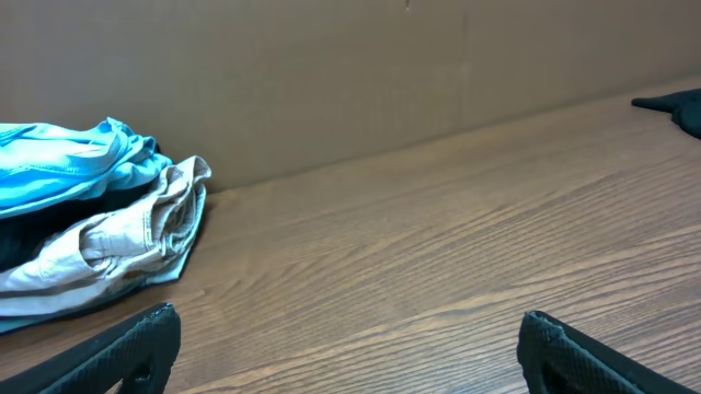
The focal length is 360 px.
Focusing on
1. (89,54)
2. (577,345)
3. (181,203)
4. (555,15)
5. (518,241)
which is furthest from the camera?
(555,15)

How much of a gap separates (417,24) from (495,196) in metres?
0.291

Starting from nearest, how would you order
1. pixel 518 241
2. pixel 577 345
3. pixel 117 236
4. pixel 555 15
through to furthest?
pixel 577 345, pixel 117 236, pixel 518 241, pixel 555 15

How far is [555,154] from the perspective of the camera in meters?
0.534

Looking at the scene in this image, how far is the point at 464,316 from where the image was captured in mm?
304

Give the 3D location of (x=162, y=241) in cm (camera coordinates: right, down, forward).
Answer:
(-20.4, 4.7, 38.2)

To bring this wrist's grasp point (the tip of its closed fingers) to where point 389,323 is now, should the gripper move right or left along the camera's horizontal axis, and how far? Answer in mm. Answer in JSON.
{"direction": "right", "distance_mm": 34}

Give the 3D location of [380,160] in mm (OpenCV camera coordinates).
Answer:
(49, -65, 619)

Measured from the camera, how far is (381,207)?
48.3cm

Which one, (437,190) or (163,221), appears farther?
(437,190)

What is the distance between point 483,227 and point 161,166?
1.331 feet

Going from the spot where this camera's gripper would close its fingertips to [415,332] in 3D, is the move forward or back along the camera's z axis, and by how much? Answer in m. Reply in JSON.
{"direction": "forward", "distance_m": 0.203}

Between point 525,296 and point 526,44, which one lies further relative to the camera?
point 526,44

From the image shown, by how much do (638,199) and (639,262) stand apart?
12.0 cm

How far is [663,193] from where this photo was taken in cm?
41.2

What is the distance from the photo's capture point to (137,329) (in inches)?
3.04

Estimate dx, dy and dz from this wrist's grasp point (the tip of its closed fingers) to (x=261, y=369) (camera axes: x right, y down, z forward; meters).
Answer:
(-0.073, 0.107, 0.194)

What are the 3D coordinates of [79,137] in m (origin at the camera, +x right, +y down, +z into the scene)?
(-0.325, -0.072, 0.420)

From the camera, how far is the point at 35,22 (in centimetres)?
43.4

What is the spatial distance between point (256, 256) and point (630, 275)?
381 millimetres

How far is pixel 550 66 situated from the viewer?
650mm

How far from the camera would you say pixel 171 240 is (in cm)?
40.6

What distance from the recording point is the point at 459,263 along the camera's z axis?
1.194 ft

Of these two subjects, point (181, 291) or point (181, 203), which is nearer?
point (181, 291)

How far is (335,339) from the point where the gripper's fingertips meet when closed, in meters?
0.227

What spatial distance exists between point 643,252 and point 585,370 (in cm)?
35.4

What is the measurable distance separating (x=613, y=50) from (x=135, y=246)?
846 mm
